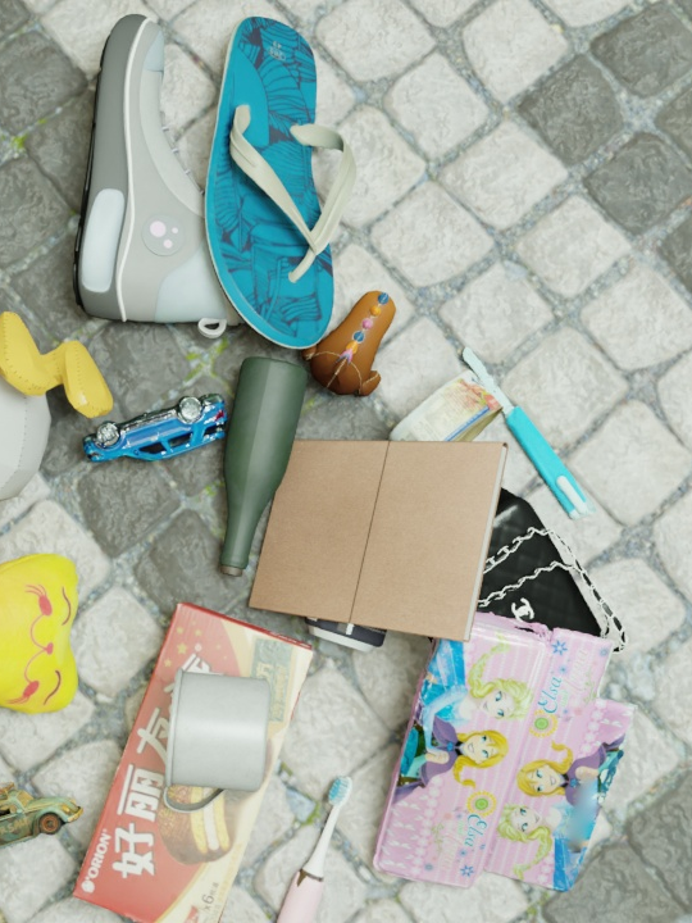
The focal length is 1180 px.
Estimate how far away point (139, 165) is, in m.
0.916
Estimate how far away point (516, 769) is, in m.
0.849
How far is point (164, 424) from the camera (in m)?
0.925
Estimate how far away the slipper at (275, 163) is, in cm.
93.4
